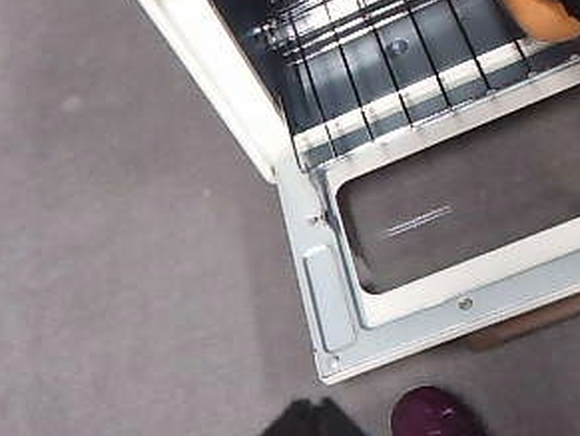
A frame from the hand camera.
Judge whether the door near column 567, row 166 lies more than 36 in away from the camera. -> nope
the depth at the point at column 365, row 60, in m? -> 0.594 m
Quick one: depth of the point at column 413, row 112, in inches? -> 21.9 in
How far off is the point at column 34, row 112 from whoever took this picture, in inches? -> 30.4 in
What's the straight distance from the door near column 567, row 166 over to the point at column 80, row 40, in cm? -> 45.2 cm
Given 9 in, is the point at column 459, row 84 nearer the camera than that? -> nope
